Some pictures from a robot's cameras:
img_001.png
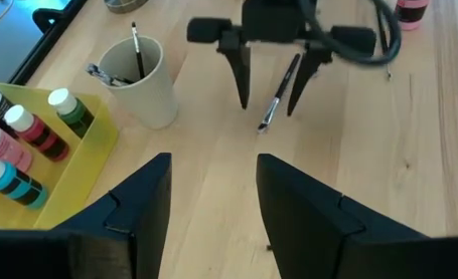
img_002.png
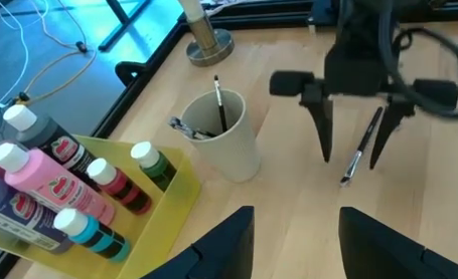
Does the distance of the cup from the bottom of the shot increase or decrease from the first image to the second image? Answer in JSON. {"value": "decrease"}
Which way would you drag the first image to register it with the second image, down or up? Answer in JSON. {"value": "down"}
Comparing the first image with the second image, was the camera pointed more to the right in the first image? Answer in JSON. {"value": "yes"}
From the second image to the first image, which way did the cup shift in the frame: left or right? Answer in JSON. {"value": "left"}
